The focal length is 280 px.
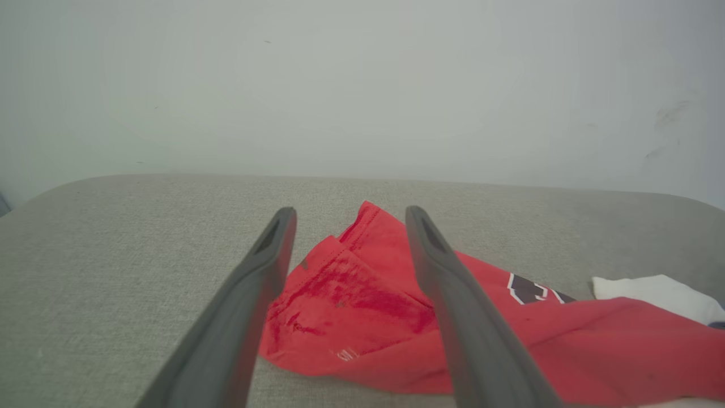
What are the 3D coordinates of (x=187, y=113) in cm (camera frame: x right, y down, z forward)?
(-30.7, -14.7, 48.9)

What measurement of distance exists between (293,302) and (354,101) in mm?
394

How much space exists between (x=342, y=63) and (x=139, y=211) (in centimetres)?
36.6

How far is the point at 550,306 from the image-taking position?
17.9 centimetres

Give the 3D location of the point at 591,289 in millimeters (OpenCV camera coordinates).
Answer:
(213, 87, 245)

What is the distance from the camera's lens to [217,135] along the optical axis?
513 mm

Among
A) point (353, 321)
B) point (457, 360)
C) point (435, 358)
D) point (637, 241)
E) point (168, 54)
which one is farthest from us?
point (168, 54)

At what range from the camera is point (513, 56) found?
48.3 cm

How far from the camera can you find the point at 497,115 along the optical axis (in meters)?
0.536

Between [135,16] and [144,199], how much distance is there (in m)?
0.309

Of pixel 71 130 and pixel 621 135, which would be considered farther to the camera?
pixel 621 135

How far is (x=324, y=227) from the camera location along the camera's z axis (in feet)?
0.956

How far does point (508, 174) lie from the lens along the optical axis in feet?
1.991

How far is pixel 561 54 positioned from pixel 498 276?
18.92 inches

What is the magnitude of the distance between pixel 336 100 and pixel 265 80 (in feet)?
0.409

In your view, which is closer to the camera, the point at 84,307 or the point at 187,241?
the point at 84,307

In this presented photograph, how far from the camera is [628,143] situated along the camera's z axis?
1.933ft

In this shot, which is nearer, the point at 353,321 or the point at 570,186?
the point at 353,321

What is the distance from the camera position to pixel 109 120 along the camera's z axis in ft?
1.588

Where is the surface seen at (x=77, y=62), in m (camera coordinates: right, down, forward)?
(-0.466, -0.222, 0.431)

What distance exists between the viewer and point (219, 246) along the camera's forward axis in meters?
0.257

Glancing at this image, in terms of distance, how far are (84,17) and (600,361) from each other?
726 millimetres

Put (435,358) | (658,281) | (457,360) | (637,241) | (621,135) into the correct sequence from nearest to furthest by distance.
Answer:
1. (457,360)
2. (435,358)
3. (658,281)
4. (637,241)
5. (621,135)
